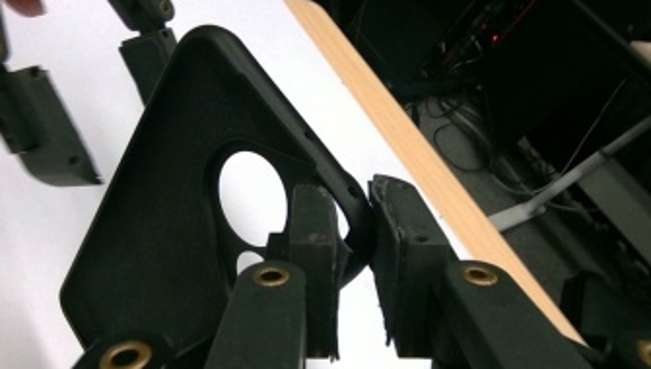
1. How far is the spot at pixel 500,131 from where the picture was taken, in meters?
The depth is 1.745 m.
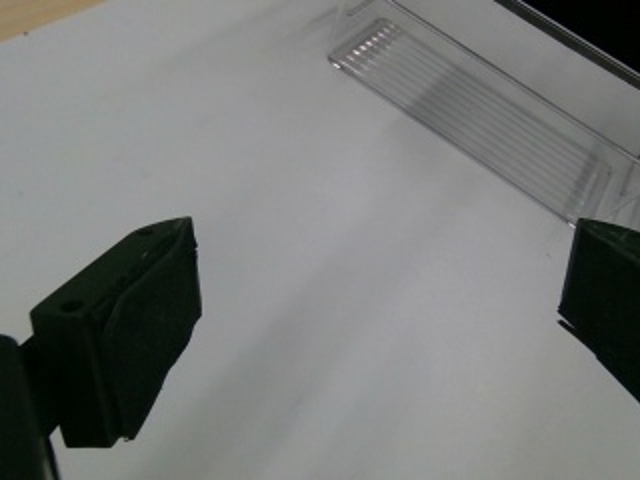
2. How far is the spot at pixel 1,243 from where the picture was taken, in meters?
The depth is 0.237 m.
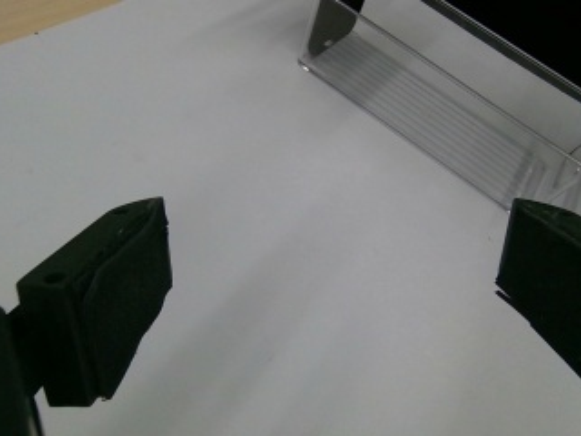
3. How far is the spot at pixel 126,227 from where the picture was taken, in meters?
The depth is 0.082 m.
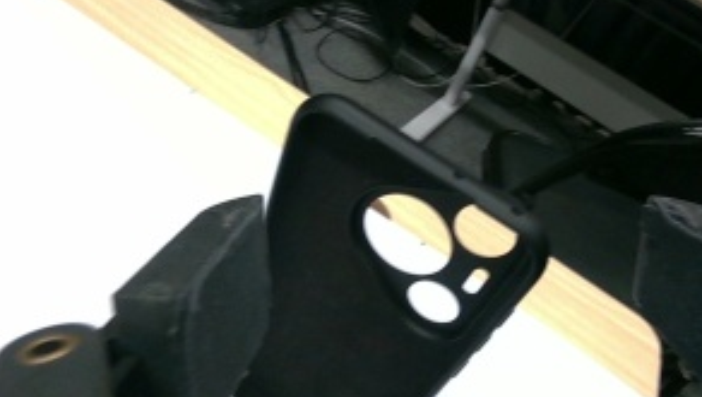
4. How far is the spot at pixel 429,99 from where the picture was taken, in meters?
The depth is 1.749 m.
